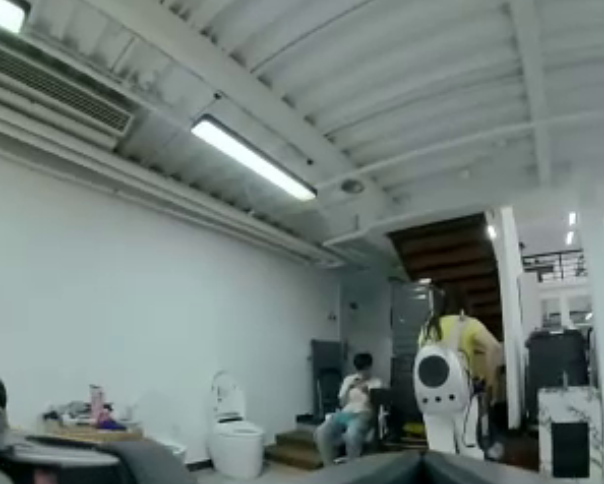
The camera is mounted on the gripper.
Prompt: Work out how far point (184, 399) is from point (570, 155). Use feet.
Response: approx 14.5 feet

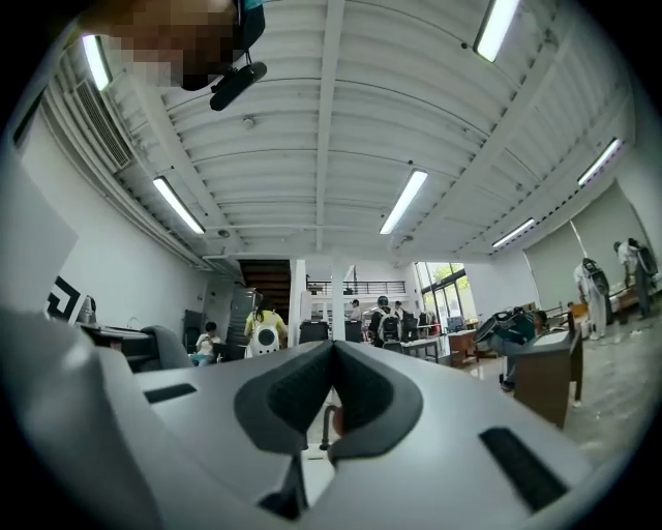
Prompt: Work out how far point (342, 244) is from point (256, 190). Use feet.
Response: approx 6.8 feet

